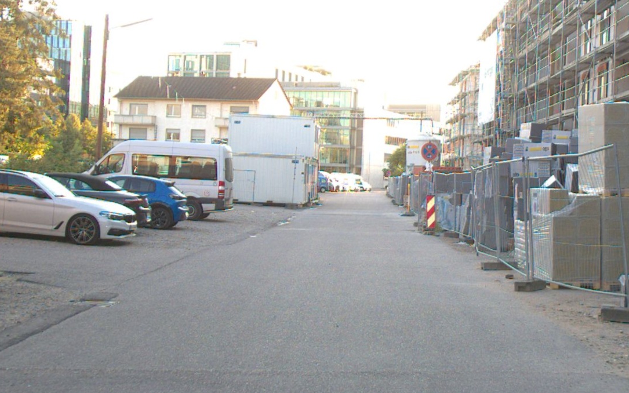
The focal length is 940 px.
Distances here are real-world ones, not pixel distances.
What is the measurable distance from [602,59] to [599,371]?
3376 centimetres

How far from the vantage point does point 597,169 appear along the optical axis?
1492cm

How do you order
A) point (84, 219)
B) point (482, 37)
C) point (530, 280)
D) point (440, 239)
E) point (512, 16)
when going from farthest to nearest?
point (482, 37) > point (512, 16) > point (440, 239) > point (84, 219) > point (530, 280)

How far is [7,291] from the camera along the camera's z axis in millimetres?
12505

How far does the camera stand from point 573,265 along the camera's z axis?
14.6 m

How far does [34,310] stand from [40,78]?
202 ft

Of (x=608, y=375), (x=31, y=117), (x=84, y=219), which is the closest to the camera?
(x=608, y=375)

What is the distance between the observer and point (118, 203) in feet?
73.4

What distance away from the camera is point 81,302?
40.1 ft

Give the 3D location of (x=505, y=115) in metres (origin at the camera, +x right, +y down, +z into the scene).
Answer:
(11.87, -4.81, 57.40)

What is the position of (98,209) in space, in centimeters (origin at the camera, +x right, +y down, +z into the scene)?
(-480, 27, 2146)

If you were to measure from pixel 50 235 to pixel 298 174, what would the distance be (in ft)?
114

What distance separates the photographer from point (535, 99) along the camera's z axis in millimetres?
54166

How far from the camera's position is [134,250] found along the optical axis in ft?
67.0

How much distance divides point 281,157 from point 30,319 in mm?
46463

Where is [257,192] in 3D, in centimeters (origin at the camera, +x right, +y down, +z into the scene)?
(-342, -26, 5689)

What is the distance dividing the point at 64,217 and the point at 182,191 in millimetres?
6902

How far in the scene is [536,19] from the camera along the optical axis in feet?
177

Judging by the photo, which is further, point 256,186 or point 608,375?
point 256,186

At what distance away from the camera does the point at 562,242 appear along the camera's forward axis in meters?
14.5

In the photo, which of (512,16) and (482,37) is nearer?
(512,16)

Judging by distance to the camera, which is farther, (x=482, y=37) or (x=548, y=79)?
(x=482, y=37)

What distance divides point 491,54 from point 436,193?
3459 centimetres
